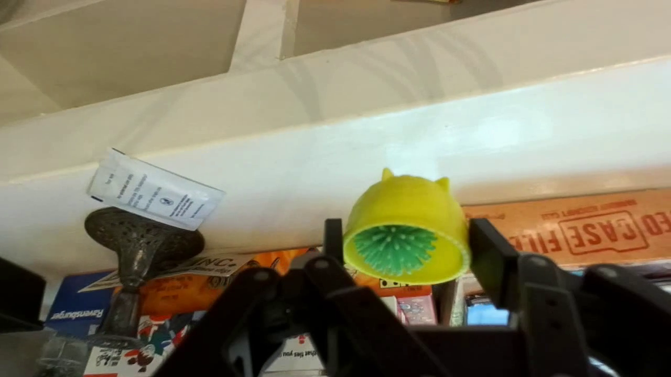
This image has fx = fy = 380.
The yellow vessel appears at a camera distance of 149 millimeters.
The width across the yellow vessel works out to 48 millimeters.
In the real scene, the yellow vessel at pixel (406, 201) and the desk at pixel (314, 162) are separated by 107 millimeters, point to point.
